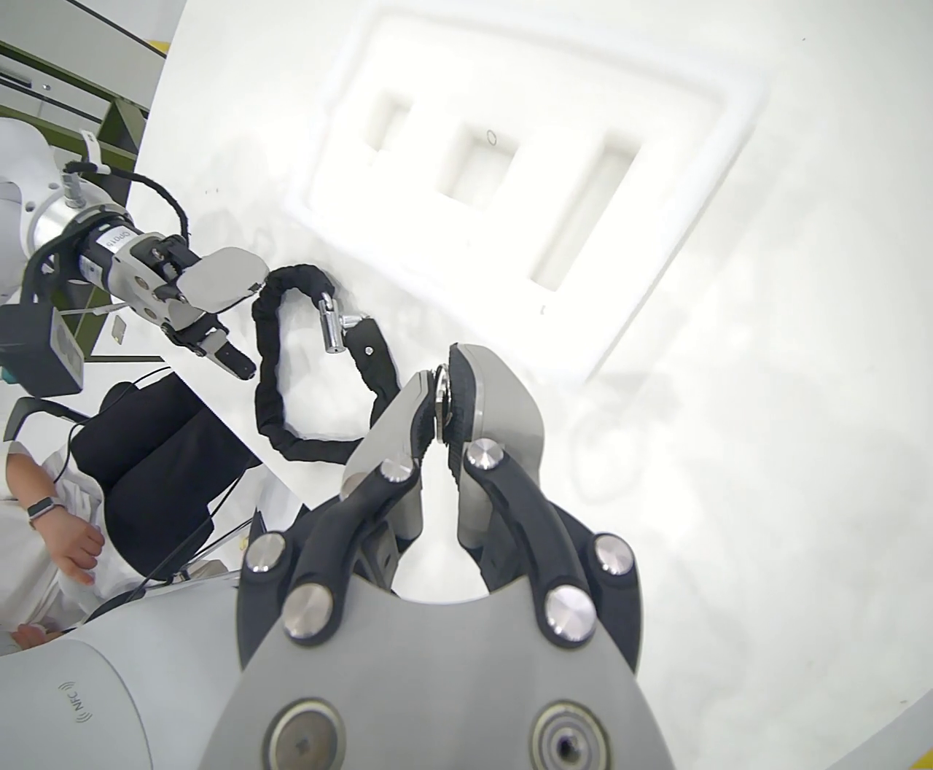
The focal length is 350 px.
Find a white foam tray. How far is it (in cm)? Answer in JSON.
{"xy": [522, 169], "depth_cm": 23.1}
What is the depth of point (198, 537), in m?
0.73
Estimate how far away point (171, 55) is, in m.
0.44
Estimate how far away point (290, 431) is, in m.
0.38
